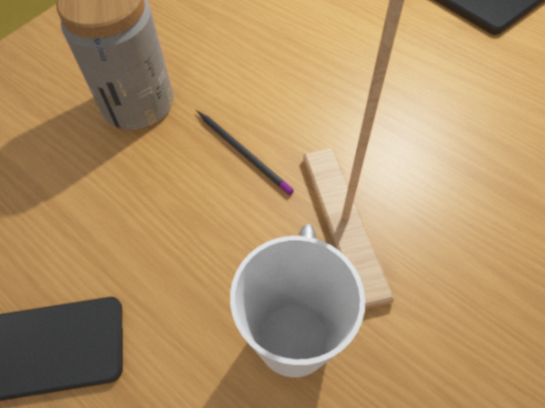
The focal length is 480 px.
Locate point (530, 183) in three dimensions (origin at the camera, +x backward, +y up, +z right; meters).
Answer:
(-0.466, 0.019, 0.241)

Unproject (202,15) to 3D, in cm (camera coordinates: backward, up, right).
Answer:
(-59.8, 23.5, -8.7)

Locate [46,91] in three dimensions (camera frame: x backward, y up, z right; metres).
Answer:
(-0.538, 0.128, -0.257)

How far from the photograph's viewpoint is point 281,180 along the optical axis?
463 millimetres

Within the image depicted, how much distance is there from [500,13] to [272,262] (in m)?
0.43

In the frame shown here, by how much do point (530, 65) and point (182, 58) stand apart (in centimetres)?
38.9

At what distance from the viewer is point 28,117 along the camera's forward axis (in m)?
0.52

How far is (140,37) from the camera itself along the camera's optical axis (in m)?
0.42

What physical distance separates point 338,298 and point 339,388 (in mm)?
79

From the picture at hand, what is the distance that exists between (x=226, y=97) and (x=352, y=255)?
0.23 meters

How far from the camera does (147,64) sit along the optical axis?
0.45 m

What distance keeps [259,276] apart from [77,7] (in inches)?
10.81

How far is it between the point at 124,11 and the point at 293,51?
221 mm

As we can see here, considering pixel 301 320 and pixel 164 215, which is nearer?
pixel 301 320

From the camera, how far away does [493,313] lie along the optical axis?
0.40 m

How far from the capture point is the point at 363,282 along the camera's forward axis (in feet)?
1.33

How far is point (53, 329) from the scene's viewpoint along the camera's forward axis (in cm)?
39.2

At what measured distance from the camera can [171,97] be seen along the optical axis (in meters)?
0.51

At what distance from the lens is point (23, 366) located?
37.7 cm
